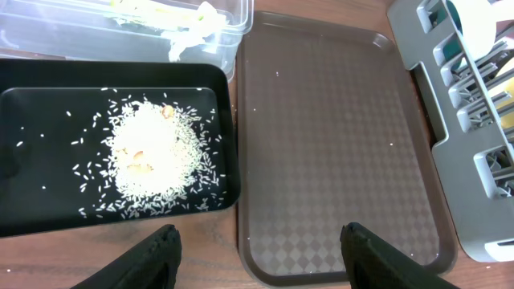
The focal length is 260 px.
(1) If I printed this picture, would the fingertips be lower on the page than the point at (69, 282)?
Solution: no
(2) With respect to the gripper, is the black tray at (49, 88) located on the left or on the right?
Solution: left
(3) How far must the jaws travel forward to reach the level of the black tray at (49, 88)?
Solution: roughly 23.8 cm
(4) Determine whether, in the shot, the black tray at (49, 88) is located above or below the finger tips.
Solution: above
